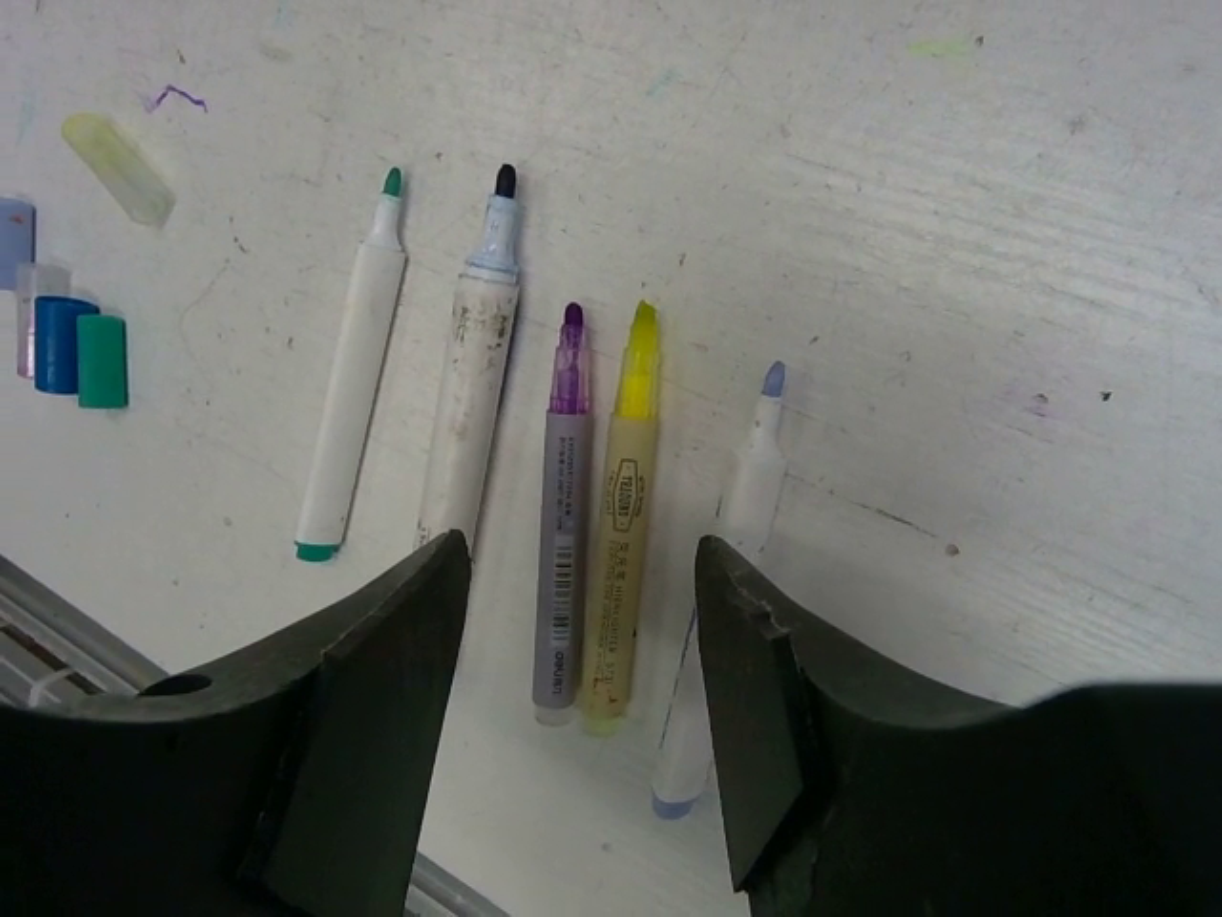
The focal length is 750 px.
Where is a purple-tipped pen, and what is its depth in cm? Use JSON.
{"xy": [569, 377], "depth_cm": 17.6}
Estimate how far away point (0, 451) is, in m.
0.286
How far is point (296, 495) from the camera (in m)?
0.227
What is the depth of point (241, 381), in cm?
22.9
